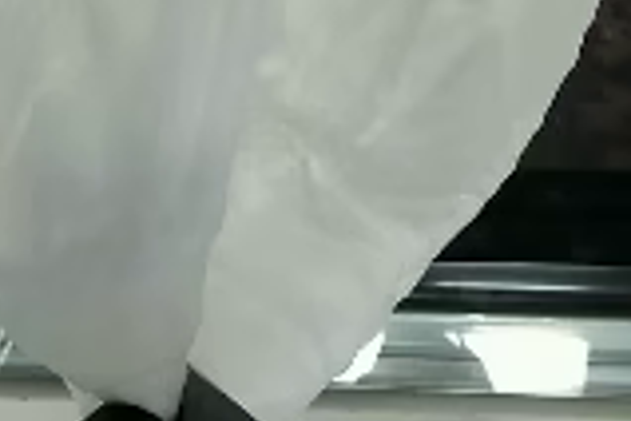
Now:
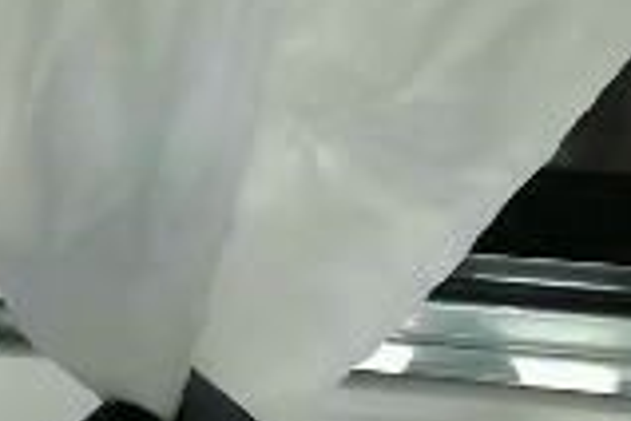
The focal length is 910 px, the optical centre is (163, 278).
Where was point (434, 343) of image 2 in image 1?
[401, 355]
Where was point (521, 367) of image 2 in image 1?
[492, 375]
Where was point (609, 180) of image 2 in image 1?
[566, 181]
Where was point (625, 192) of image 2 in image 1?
[583, 192]
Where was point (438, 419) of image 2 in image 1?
out of view
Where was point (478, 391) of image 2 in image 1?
[445, 402]
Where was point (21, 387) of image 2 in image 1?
out of view
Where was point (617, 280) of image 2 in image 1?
[579, 281]
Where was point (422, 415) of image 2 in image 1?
out of view
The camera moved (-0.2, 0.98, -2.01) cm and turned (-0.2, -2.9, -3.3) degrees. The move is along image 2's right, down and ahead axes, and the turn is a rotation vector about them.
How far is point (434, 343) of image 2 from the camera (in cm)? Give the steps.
In image 1: (401, 355)
Lens distortion: small
Without the rotation = (401, 355) rotated by (0.2, 2.9, 3.3) degrees = (446, 368)
Shift in y = 368 - 343 = 25 px
Pixels from centre = 368 - 278 = 90 px
Depth = (focal length · move down - pixels from centre · move ahead) / shift = (910 · 0.98 - 90 · (-2.01)) / 25 = (891.8 - (-180.9)) / 25 = 1072.7 / 25 = 42.9 cm
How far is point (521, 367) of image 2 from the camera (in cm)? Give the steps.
In image 1: (492, 375)
Lens distortion: small
Without the rotation = (492, 375) rotated by (0.2, 2.9, 3.3) degrees = (539, 394)
Shift in y = 394 - 367 = 27 px
Pixels from centre = 394 - 278 = 116 px
Depth = (focal length · move down - pixels from centre · move ahead) / shift = (910 · 0.98 - 116 · (-2.01)) / 27 = (891.8 - (-233.16)) / 27 = 1124.96 / 27 = 41.7 cm
